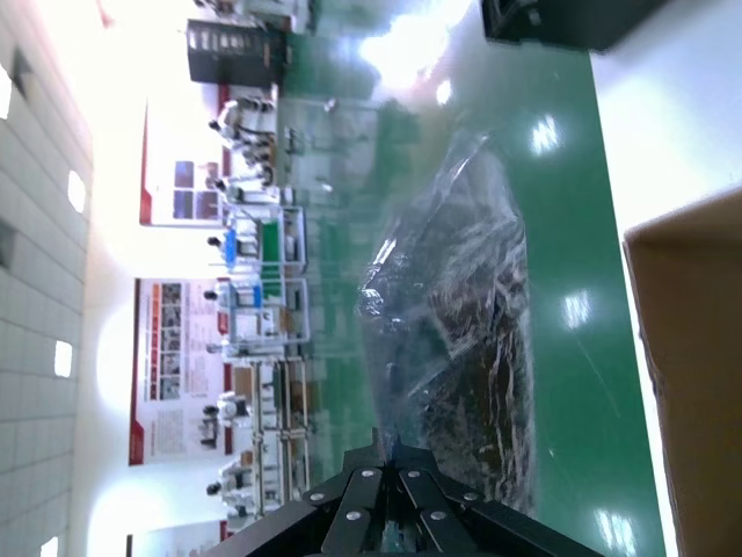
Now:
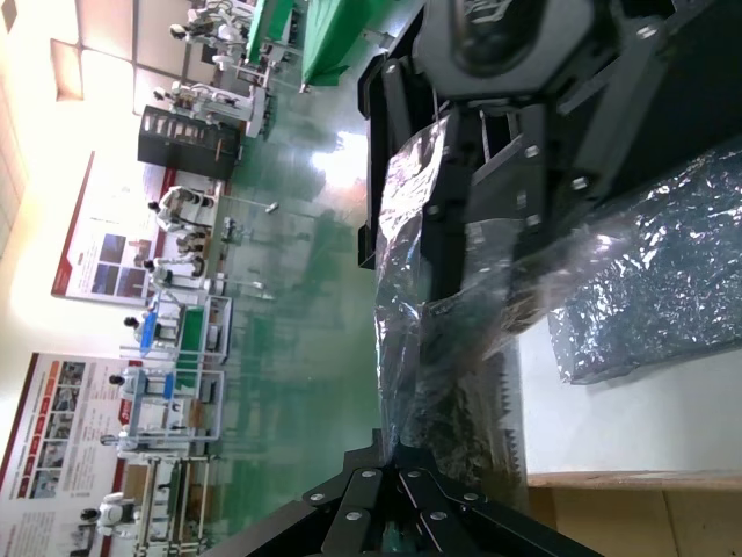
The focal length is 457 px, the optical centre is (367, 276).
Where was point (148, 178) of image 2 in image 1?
[204, 98]
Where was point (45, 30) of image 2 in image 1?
out of view
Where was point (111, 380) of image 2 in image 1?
[206, 296]
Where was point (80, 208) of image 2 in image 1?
[147, 140]
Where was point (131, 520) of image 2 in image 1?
[245, 413]
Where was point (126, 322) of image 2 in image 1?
[209, 241]
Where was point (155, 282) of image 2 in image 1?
[229, 201]
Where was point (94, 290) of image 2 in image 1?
[175, 216]
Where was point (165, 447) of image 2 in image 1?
[263, 351]
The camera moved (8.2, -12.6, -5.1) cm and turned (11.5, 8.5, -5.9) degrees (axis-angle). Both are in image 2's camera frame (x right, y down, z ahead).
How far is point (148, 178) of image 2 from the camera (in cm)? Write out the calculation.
Same point in image 1: (204, 98)
Lens distortion: small
Corrected for the turn = (204, 98) rotated by (-11.5, -8.5, 5.9) degrees = (151, 171)
Disparity in y = 171 − 178 = -7 px, too small to triangulate
Depth by eye ≈ 788.0 cm
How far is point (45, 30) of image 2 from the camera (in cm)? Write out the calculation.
Same point in image 1: out of view, so can't triangulate
Depth by eye ≈ 647.5 cm
